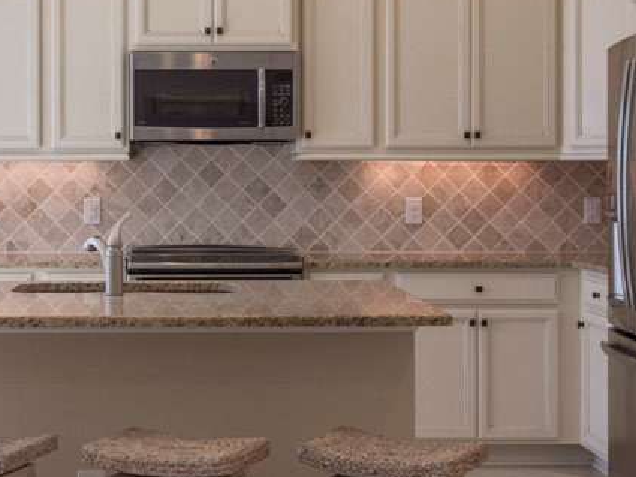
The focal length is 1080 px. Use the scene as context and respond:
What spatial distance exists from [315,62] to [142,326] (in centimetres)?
238

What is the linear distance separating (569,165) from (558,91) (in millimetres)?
484

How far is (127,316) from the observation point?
8.54 ft

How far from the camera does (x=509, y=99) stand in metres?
4.83

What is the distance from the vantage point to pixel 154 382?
2.91 meters

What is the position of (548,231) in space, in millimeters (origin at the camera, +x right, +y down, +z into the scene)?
(1066, -40, 5190)

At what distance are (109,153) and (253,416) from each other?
6.68 feet

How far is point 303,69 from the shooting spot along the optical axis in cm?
471

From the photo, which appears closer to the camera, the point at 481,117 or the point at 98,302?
the point at 98,302

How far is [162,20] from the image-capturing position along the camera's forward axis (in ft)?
14.9

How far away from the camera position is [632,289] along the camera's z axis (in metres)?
3.67

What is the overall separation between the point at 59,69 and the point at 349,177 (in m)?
1.44

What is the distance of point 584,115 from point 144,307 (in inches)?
105

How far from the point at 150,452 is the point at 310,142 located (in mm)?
2587

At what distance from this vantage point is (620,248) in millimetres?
3724

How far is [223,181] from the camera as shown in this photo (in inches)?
197

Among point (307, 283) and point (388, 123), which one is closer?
point (307, 283)

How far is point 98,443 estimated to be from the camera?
7.86 ft

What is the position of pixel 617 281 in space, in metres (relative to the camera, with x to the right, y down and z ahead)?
(0.99, 0.14, 3.76)

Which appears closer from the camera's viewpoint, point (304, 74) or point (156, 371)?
point (156, 371)

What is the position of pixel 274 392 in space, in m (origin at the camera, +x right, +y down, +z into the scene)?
(-0.12, 0.41, 2.95)
